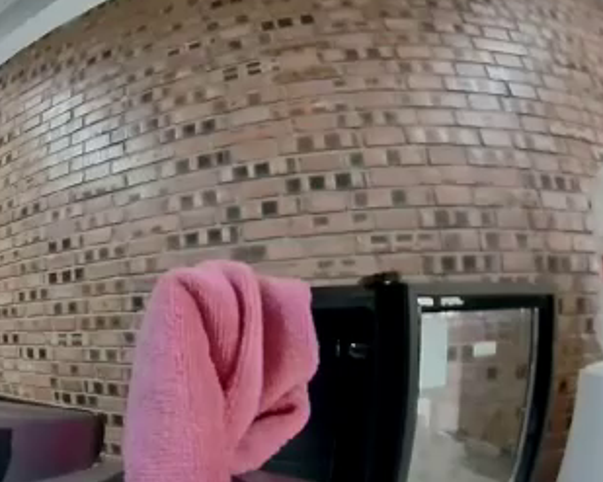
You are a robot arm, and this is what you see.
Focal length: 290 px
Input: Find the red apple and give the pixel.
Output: I can't find the red apple in this picture.
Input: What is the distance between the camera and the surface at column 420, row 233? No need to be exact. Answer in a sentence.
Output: Its depth is about 868 mm.
